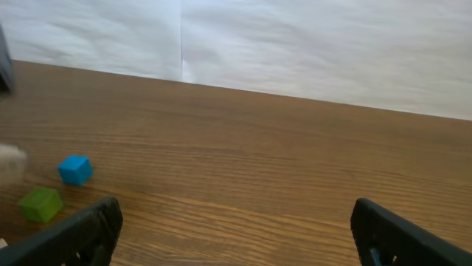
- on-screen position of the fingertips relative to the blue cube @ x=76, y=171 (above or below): Below
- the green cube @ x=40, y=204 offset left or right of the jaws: Left by 8.3 inches
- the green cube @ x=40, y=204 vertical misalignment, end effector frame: Down by 4.5 inches
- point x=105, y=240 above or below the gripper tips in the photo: Below
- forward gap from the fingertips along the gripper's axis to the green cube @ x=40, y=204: 4.5 inches
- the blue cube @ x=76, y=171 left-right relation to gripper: Left
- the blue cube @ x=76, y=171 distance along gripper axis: 6.9 inches
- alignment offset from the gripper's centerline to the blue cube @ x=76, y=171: Left by 8.3 inches, then down by 4.5 inches
